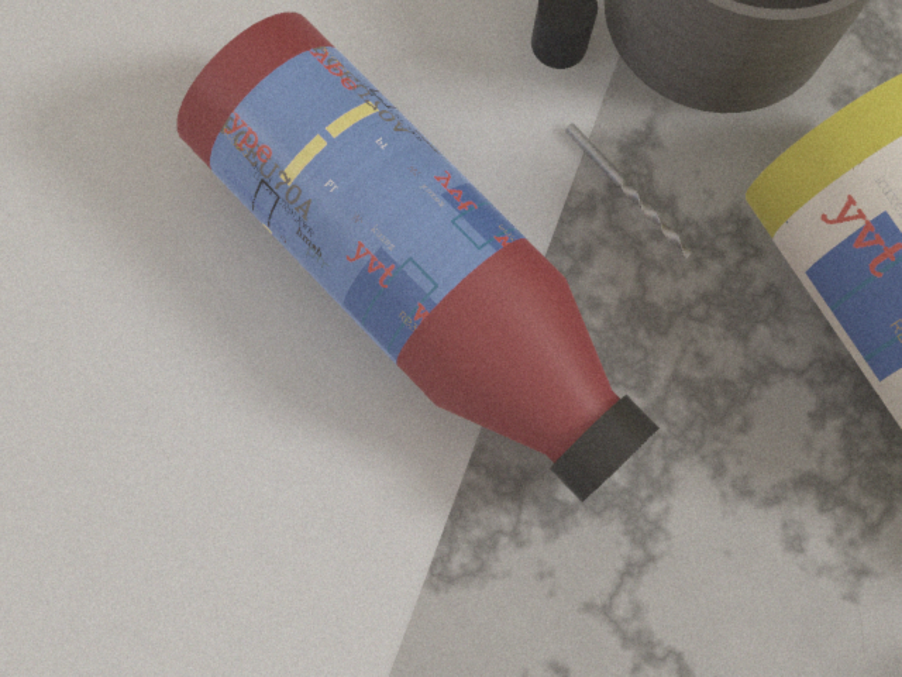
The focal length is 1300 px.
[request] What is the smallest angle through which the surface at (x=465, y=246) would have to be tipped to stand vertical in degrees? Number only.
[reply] 77
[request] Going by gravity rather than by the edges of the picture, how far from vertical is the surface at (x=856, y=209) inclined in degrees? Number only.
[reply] 47
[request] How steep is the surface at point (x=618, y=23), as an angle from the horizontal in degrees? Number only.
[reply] 88
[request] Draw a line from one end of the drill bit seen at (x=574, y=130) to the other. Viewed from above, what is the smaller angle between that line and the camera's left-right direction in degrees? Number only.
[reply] 49
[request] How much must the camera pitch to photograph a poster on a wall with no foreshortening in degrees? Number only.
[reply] 75
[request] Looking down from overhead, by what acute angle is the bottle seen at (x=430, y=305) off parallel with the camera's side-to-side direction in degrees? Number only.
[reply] 47
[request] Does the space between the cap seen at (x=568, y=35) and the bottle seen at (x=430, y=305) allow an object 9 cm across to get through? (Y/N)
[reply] N
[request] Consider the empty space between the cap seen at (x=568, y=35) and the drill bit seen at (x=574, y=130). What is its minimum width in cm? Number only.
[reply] 2
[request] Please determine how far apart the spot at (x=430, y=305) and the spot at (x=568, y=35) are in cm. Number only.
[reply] 11
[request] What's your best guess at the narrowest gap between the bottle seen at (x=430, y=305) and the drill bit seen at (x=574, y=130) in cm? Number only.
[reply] 5
